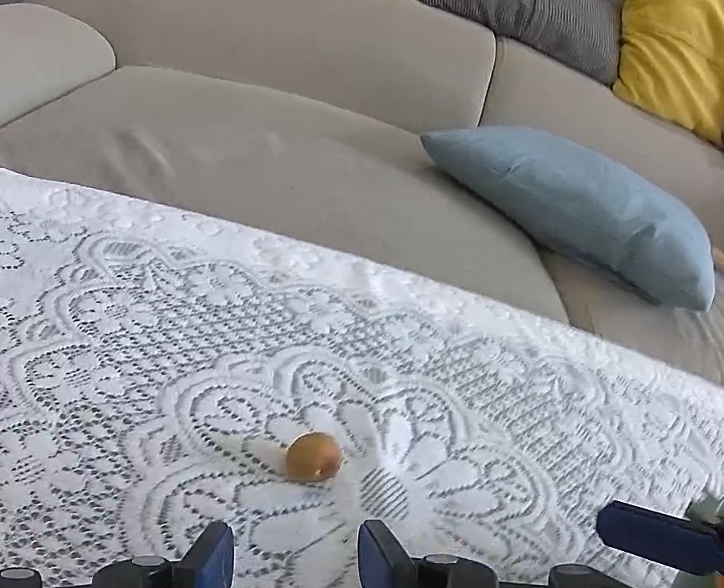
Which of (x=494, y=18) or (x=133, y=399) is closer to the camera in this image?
(x=133, y=399)

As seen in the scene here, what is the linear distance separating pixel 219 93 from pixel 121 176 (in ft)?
1.253

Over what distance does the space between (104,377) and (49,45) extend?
80.3 centimetres

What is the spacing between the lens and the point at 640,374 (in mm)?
572

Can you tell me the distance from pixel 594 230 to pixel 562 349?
0.280 meters

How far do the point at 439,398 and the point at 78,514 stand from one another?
24.8 centimetres

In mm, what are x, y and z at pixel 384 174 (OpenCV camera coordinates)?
(30, -154, 765)

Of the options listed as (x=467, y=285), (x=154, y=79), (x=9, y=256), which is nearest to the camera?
(x=9, y=256)

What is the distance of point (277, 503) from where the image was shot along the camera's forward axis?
0.904 ft

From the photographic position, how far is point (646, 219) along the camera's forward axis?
2.442 ft

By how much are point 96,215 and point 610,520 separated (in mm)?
434

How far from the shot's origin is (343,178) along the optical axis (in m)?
0.711

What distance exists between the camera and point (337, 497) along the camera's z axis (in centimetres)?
29.1

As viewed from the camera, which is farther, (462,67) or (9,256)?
(462,67)

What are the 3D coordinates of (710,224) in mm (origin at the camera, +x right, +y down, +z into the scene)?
(894, -209, 1353)

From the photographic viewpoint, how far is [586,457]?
405 millimetres

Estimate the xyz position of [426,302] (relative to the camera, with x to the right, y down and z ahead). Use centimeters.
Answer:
(5.6, 0.7, 52.0)

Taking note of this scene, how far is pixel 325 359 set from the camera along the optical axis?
396mm

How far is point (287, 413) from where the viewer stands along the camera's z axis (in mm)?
337

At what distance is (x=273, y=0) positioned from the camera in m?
1.119

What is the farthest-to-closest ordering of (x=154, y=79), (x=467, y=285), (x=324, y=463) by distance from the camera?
1. (x=154, y=79)
2. (x=467, y=285)
3. (x=324, y=463)

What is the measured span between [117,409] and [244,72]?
989mm

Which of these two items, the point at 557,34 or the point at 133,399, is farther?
the point at 557,34
